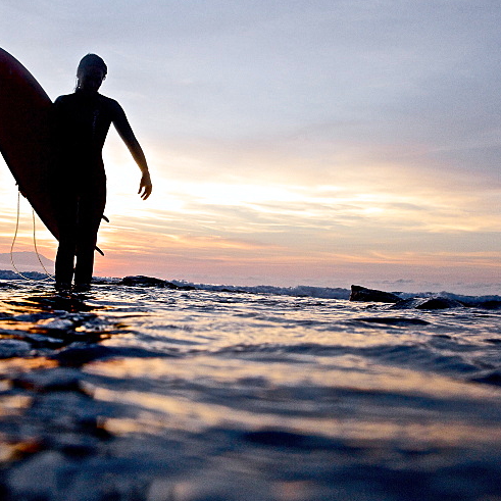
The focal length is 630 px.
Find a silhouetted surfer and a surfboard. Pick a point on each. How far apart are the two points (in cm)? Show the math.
Silhouetted surfer: pixel (85, 168), depth ≈ 427.4 cm
Surfboard: pixel (16, 121), depth ≈ 444.9 cm
Offset across the image ≈ 62.2 cm
Depth offset = 444.9 - 427.4 = 17.5 cm
Distance = sqrt(offset across the image^2 + depth offset^2) = sqrt(62.2^2 + 17.5^2) = 64.6 cm
